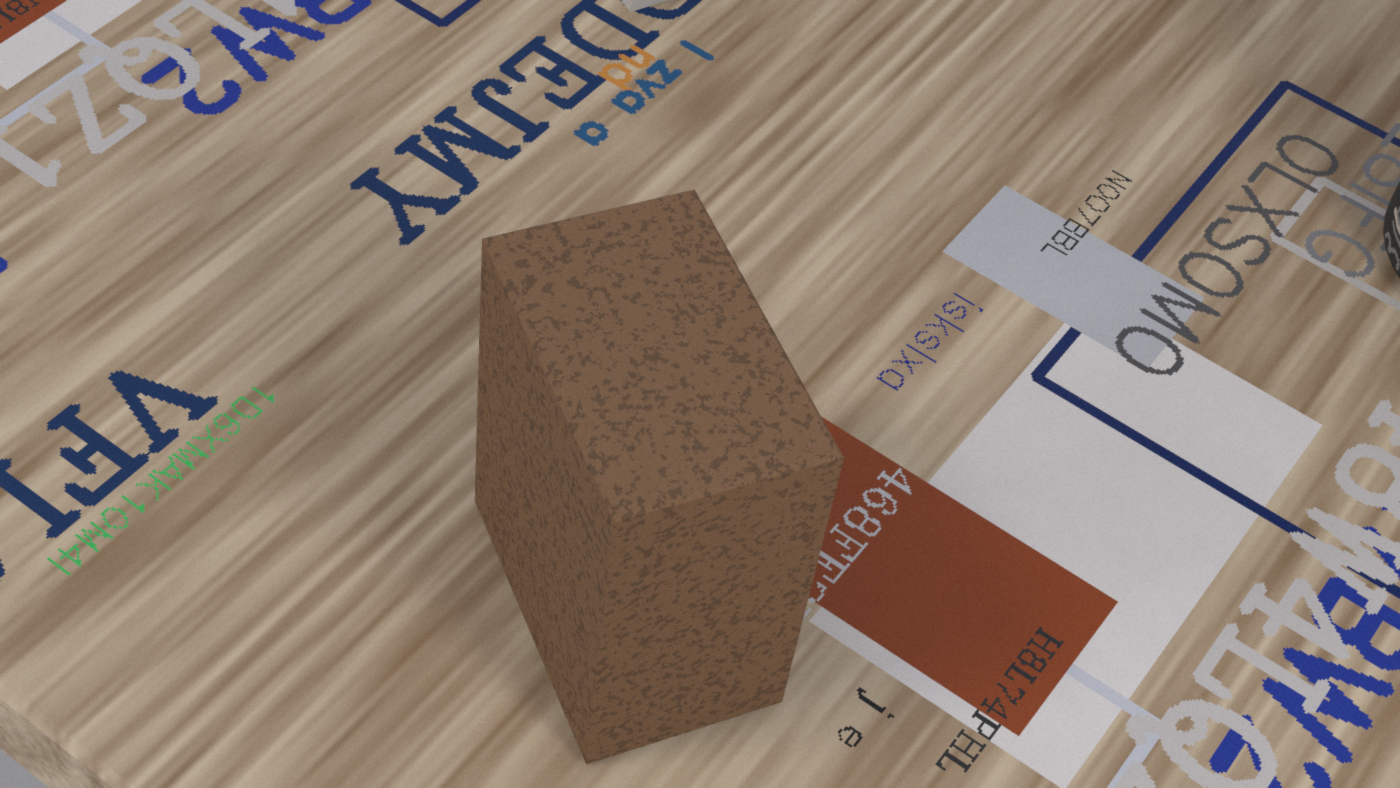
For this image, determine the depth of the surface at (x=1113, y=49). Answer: Approx. 55.1 centimeters
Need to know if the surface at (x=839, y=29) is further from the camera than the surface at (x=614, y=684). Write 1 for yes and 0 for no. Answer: 1
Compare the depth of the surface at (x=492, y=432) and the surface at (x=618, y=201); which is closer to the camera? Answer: The surface at (x=492, y=432)
